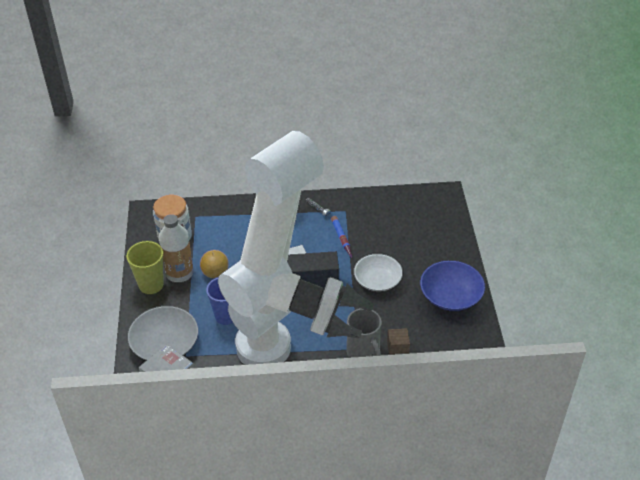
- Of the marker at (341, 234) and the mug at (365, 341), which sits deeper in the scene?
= marker
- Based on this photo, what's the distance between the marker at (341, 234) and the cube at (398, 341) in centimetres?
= 36
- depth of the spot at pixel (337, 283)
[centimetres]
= 160
